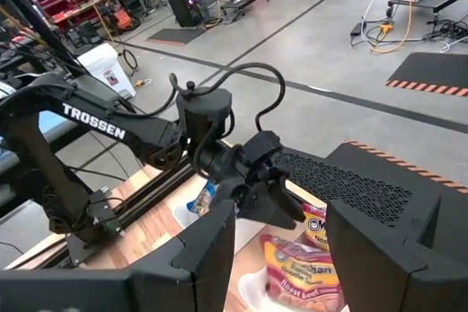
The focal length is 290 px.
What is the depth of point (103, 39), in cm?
531.1
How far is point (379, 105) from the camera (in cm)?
201.2
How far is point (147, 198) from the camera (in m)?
0.736
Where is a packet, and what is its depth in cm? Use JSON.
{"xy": [303, 284], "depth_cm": 41.0}
